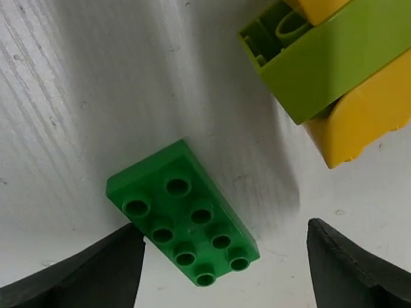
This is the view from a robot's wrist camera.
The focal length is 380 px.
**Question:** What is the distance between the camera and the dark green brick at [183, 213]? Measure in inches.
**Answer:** 5.3 in from the camera.

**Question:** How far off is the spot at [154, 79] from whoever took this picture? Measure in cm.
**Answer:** I'd estimate 11.9 cm.

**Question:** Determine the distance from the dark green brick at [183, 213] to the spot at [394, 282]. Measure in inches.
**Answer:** I'd say 3.0 in.

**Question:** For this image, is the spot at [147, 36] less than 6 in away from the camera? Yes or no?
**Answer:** Yes.

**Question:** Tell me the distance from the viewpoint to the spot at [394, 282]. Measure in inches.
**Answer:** 3.1 in.

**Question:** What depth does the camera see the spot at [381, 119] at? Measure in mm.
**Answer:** About 98 mm from the camera.

